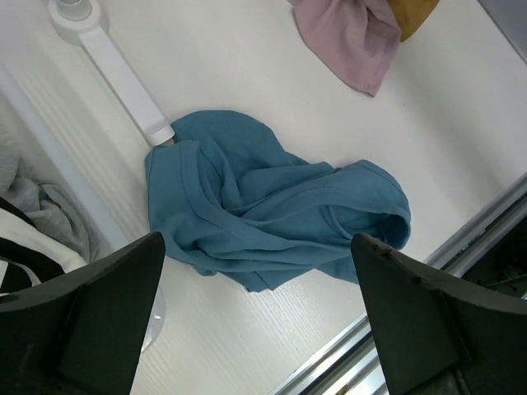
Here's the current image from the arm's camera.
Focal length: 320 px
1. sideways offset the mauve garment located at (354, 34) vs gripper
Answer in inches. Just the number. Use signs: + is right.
4.9
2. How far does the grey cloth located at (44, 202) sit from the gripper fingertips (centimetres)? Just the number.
24.4
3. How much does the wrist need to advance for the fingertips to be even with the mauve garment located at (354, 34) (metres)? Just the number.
0.378
